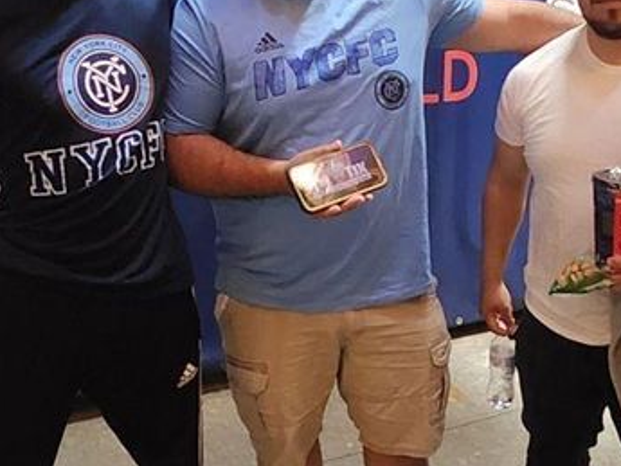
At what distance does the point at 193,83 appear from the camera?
2.02 meters

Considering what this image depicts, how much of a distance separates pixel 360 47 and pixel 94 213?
665 mm

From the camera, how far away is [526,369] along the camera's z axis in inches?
92.9

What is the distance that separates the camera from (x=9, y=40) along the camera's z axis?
1833 mm

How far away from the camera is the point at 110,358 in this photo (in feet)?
6.72

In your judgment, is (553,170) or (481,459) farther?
(481,459)

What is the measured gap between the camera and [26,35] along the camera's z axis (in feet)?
6.03

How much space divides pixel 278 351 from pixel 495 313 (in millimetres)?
569

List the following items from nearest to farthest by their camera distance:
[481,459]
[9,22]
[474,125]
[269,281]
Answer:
[9,22] < [269,281] < [481,459] < [474,125]

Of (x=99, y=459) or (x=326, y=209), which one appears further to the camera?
(x=99, y=459)

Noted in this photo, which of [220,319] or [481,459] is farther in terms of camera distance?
[481,459]

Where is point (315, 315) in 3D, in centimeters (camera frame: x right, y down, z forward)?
(2, 19, 220)

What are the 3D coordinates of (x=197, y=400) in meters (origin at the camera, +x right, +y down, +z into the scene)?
(-0.26, 0.39, 2.28)

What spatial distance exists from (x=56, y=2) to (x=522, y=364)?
4.52 feet

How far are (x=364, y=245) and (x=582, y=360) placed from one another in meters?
0.58

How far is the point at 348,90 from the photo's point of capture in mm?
2058

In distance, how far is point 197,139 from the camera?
2.02 metres

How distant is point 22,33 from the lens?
6.03ft

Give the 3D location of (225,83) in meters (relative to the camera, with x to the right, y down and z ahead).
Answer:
(-0.18, -0.32, 2.04)

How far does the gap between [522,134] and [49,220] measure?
3.59 feet

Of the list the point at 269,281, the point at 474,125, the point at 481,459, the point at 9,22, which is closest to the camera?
the point at 9,22

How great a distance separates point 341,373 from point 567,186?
28.2 inches

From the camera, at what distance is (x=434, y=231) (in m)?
4.12
